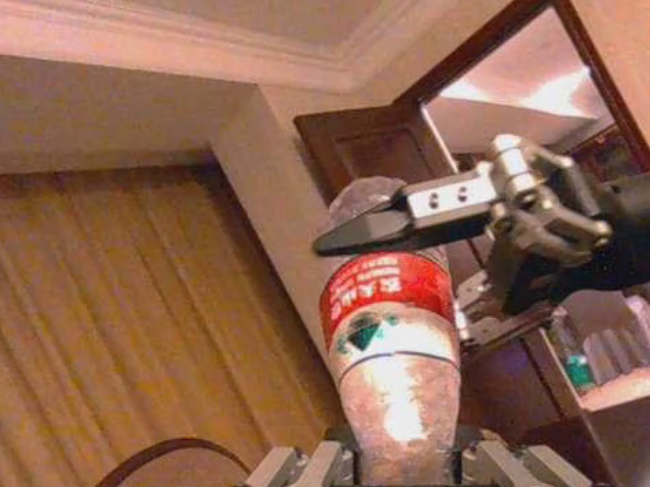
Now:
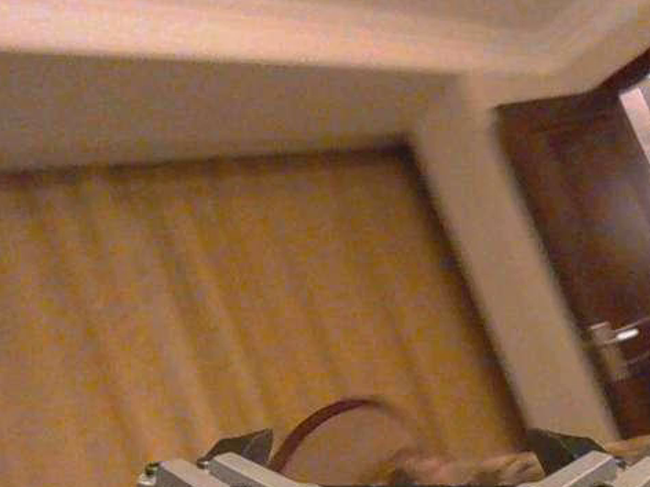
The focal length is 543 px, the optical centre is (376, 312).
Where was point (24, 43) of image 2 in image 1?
out of view
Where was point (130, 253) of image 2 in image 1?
out of view
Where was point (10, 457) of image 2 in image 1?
out of view
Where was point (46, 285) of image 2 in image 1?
out of view
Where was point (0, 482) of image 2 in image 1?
out of view
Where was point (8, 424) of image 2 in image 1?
out of view
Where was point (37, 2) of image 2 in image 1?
out of view
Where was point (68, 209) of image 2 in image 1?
out of view
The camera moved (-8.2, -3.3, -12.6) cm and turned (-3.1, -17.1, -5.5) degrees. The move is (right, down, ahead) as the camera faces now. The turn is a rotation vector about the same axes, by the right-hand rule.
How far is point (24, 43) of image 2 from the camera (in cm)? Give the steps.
Match in image 1: out of view, so can't triangulate
Estimated depth ≈ 118.7 cm
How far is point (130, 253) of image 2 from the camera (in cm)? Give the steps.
Match in image 1: out of view, so can't triangulate
Estimated depth ≈ 171.7 cm
